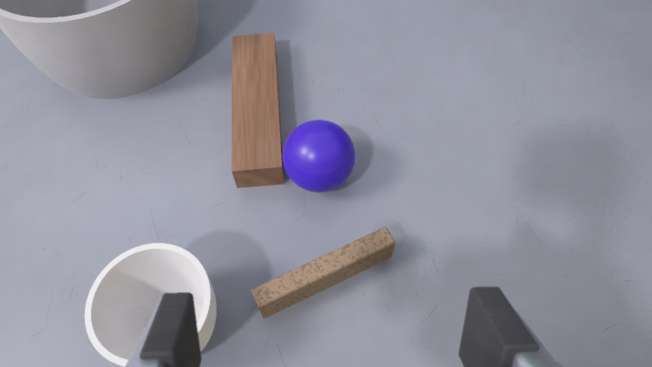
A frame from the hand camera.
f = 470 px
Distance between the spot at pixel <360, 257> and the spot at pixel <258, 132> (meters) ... 0.102m
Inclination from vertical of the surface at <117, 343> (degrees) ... 10 degrees
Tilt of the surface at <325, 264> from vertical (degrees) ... 90 degrees
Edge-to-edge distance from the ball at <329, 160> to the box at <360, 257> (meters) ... 0.036m
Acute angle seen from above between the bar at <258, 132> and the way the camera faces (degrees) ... 5 degrees
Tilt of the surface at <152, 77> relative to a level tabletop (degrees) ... 75 degrees
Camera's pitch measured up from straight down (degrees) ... 31 degrees
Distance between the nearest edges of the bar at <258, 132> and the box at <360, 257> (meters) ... 0.062m
